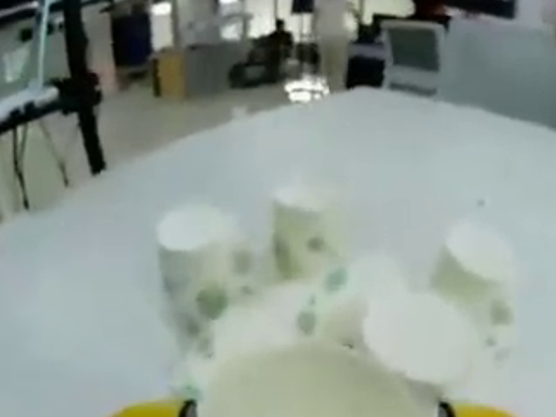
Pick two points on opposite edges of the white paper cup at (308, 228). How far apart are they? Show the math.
Physical span ≈ 4.4 cm
Endpoints: (274, 232), (342, 225)
Span in the image = √((342 − 274)² + (232 − 225)²) = 68 px
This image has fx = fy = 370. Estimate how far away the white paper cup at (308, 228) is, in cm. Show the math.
Depth = focal length × physical span / span in the image = 370 × 4.4 / 68 = 23.9 cm
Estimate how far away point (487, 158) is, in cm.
54.4
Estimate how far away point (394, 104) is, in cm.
86.8
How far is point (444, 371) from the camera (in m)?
0.12
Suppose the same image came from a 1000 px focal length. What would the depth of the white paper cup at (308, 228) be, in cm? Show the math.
Depth = focal length × physical span / span in the image = 1000 × 4.4 / 68 = 64.7 cm
